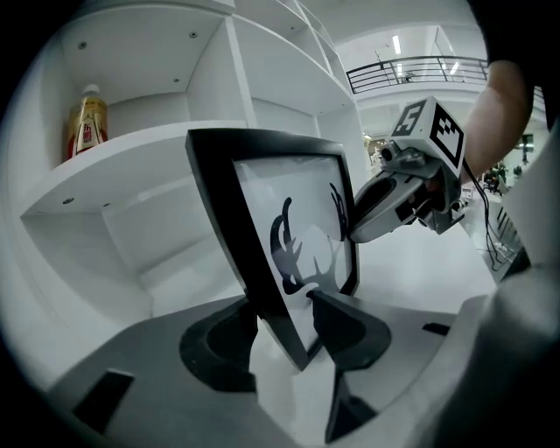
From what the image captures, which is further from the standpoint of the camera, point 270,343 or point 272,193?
point 270,343

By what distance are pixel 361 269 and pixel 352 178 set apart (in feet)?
2.149

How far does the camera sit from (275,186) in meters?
0.081

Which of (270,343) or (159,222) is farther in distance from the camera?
(159,222)

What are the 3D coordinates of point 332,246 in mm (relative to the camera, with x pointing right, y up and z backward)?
(45, -19, -116)

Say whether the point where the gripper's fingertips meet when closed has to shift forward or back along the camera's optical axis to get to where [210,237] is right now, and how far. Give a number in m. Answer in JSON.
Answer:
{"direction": "forward", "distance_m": 0.229}

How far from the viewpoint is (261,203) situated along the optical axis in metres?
0.074

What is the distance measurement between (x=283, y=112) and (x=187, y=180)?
50.8cm

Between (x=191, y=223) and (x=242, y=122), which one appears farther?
(x=191, y=223)

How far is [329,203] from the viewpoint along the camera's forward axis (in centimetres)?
11.5

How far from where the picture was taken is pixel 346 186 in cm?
13.1

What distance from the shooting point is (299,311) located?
3.43 inches

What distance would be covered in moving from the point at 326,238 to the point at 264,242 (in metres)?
0.062

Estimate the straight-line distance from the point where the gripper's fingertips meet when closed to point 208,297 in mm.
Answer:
209

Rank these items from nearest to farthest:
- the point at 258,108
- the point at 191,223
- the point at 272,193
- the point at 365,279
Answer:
the point at 272,193 → the point at 365,279 → the point at 191,223 → the point at 258,108

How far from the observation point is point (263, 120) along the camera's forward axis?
0.423 m

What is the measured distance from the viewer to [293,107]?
507 mm

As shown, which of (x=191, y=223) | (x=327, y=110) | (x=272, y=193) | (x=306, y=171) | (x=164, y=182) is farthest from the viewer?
(x=327, y=110)

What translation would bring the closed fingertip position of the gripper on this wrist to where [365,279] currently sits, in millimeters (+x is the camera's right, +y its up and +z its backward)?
(130, -38, -82)

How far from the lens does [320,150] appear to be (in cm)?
10.7

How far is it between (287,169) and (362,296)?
0.201 meters

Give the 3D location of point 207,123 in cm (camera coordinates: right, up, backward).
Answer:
(-7.4, 10.0, -10.1)

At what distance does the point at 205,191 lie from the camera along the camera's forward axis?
52mm

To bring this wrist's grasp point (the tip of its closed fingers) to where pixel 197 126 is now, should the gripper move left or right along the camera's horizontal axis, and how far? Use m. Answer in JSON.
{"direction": "left", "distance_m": 0.088}

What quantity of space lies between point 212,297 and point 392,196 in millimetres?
326

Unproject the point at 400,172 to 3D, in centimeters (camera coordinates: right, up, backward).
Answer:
(15.0, 6.7, -12.9)

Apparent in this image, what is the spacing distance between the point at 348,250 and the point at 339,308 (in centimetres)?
9.6
